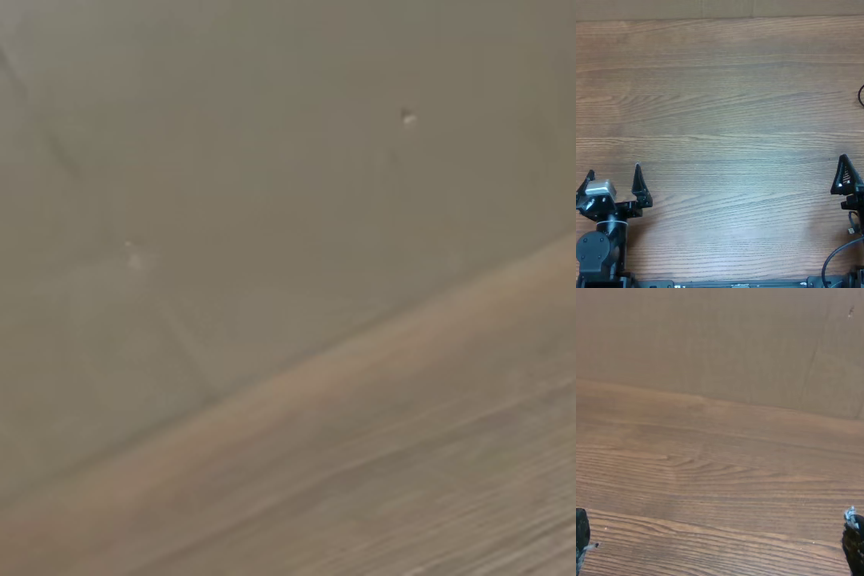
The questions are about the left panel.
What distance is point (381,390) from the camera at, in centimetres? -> That's 55.9 centimetres.
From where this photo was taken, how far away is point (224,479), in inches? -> I'd estimate 22.2 inches.
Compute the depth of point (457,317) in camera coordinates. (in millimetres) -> Maybe 593 millimetres.
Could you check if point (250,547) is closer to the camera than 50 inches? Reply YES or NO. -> YES.
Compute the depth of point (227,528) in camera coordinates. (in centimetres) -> It's about 51.5 centimetres away.
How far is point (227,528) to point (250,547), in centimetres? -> It's about 3.1 centimetres.
